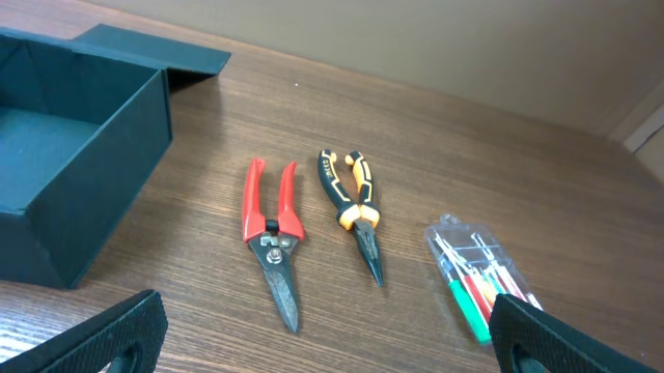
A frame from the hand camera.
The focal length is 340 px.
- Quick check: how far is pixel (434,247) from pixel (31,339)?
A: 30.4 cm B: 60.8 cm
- A
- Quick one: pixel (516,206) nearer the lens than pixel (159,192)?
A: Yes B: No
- B
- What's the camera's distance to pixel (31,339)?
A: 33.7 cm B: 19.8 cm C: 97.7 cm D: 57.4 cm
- B
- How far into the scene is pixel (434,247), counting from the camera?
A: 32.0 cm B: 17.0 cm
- A
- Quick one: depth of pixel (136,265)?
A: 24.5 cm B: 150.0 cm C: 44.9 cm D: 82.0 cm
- A
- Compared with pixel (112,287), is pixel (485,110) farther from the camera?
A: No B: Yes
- B
